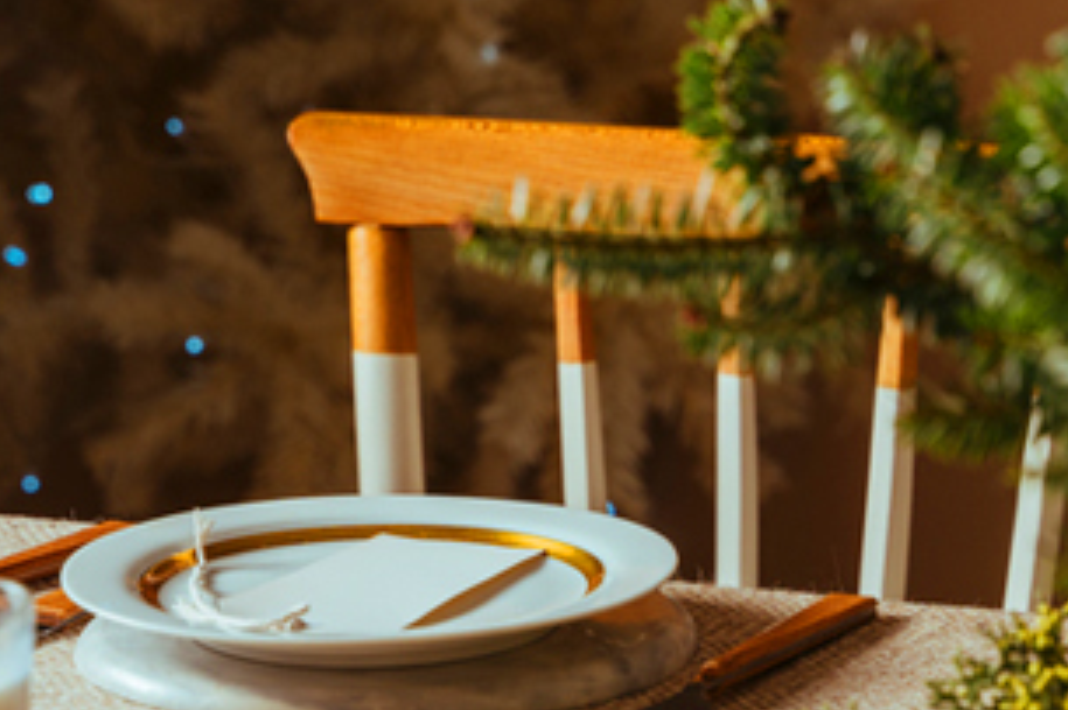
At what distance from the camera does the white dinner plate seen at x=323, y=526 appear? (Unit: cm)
That's 125.3 cm.
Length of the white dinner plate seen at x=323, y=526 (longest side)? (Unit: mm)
Around 261 mm, longest side.
